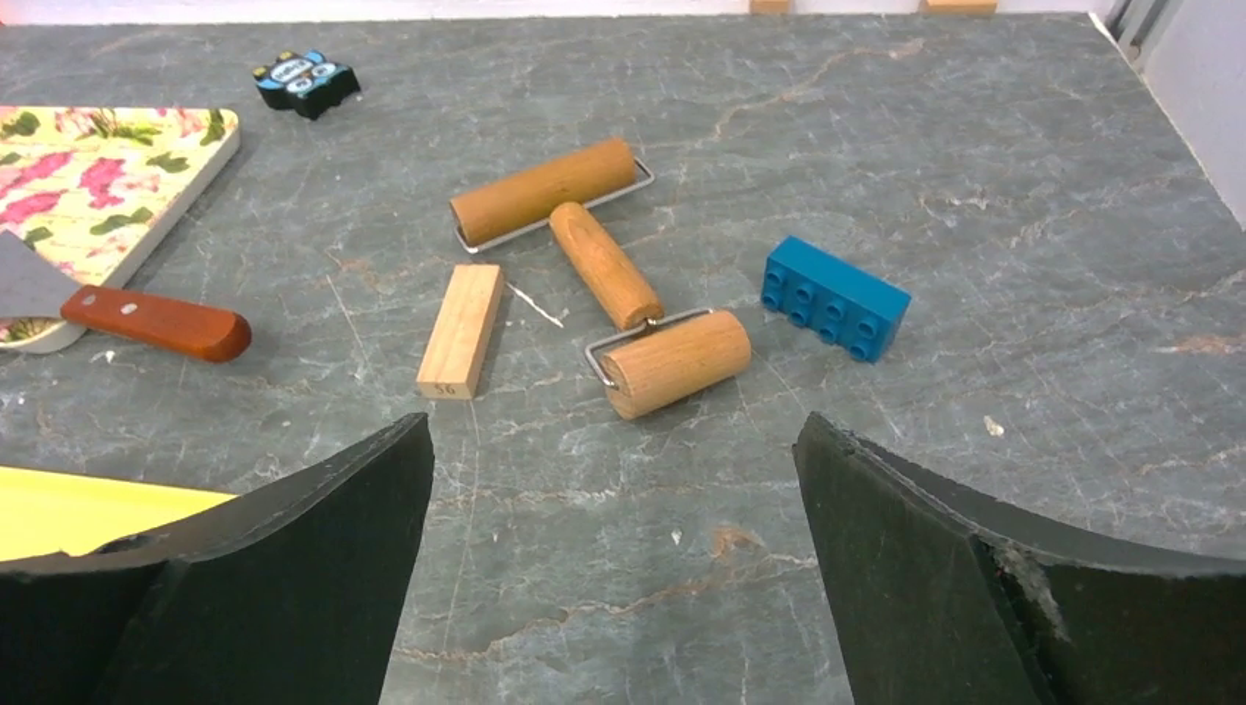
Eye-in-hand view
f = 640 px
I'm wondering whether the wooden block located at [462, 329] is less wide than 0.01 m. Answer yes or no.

No.

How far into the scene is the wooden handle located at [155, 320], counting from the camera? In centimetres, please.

30.3 cm.

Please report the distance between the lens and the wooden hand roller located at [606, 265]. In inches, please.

11.9 in.

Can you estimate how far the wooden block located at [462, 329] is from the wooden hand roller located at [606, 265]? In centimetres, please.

7.6 cm.

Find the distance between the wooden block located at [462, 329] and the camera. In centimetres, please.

30.5 cm.

